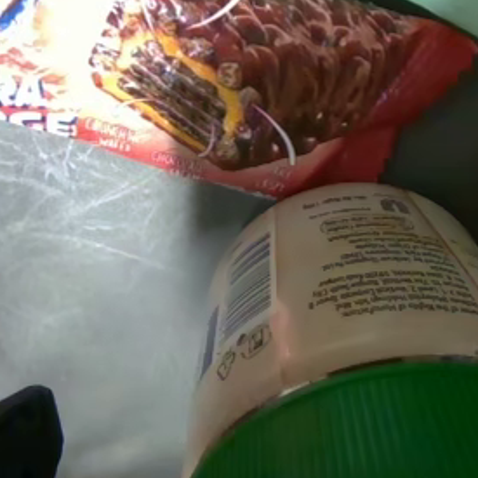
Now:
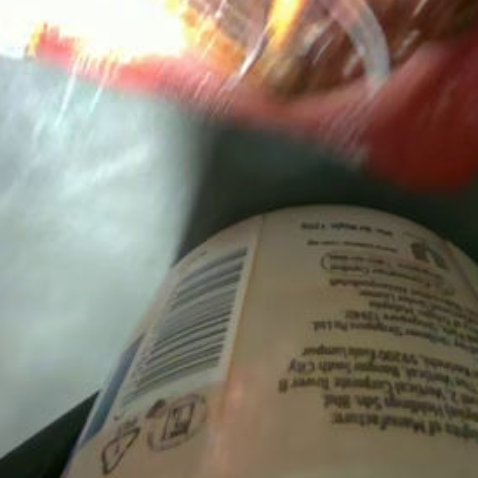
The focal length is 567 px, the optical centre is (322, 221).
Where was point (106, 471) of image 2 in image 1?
on the gripper
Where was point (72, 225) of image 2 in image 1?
[66, 245]
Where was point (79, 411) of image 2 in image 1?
on the gripper
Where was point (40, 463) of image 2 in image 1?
on the gripper
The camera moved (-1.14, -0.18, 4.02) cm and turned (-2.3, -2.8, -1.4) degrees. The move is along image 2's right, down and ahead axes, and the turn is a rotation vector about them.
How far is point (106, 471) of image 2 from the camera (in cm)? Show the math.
Same point in image 1: it moves with the camera, so can't triangulate
Depth ≈ 5.8 cm
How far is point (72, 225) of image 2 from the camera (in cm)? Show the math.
Same point in image 1: (66, 245)
Lens distortion: small
Corrected for the turn = (66, 245) rotated by (2.3, 2.8, 1.4) degrees = (99, 216)
Parallax in x = 99 − 72 = 27 px
Pixels from centre = 99 − 322 = -223 px
Depth = (focal length × move right − pixels from centre × move ahead) ÷ parallax = (567 × (-1.14) − (-223) × 4.02) ÷ 27 = (-646.38 − (-896.46)) ÷ 27 = 250.08 ÷ 27 = 9.3 cm
